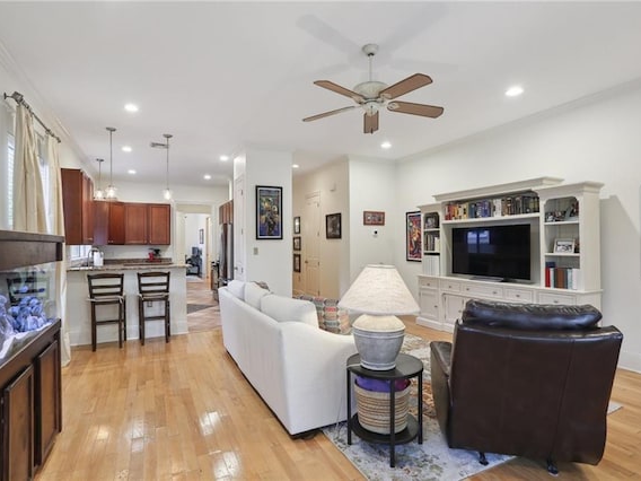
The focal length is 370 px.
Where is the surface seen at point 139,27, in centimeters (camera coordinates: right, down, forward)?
(-130, -152, 262)

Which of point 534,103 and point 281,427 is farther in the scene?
point 534,103

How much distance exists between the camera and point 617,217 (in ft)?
12.3

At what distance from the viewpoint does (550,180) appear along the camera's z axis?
415cm

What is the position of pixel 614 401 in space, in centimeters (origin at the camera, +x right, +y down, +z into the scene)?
(244, 134, 302)

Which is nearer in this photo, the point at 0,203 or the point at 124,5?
the point at 124,5

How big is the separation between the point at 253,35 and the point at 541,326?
8.90ft

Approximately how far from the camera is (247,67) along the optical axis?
322cm

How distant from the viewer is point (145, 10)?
95.7 inches

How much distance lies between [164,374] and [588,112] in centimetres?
531

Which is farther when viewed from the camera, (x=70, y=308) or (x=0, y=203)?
(x=70, y=308)

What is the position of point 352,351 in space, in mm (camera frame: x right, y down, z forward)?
(233, 804, 2641)

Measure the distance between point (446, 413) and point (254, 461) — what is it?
1190 mm

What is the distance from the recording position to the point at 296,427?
8.03 feet

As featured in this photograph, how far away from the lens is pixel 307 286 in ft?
26.9

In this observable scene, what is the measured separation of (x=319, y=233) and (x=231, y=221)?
5.97 ft

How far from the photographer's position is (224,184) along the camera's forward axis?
9.45 metres

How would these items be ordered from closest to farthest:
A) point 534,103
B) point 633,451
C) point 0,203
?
point 633,451, point 0,203, point 534,103

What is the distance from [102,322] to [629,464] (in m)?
5.35

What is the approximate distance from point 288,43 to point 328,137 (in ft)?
8.39

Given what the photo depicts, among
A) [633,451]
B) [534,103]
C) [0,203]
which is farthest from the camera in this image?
[534,103]

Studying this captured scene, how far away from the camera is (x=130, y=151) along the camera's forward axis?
20.3 feet

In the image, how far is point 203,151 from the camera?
6126 mm
